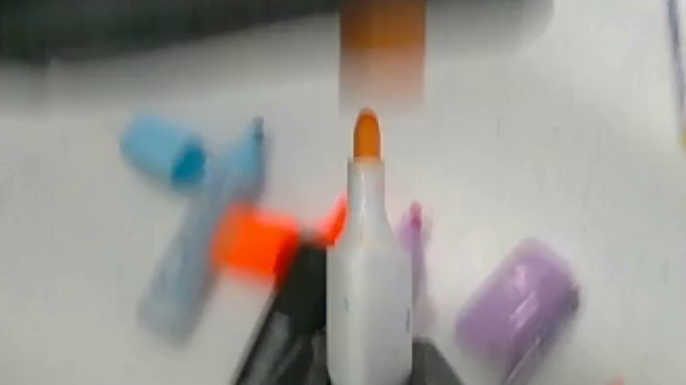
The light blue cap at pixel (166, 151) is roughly 1.0 inches across.
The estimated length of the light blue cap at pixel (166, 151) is 1.7 inches.
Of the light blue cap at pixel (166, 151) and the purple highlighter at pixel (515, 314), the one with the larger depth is the light blue cap.
